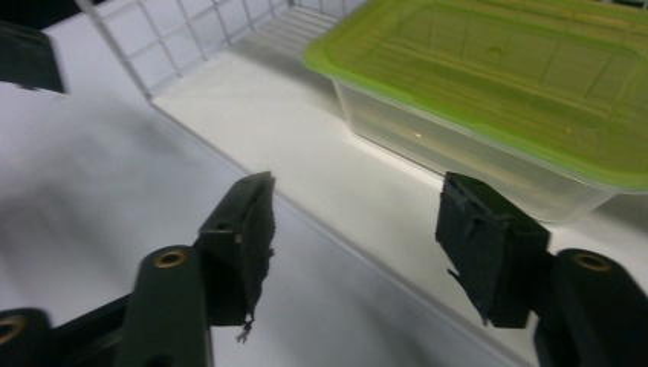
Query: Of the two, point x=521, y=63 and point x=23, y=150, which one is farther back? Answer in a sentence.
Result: The farther one is point x=23, y=150.
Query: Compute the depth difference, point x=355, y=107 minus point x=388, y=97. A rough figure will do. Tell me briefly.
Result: 3cm.
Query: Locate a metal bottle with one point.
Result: I don't see any metal bottle in this image.
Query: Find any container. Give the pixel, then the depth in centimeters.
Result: x=497, y=92, 20cm
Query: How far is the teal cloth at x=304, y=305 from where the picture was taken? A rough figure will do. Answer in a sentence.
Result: There isn't a teal cloth in this view.
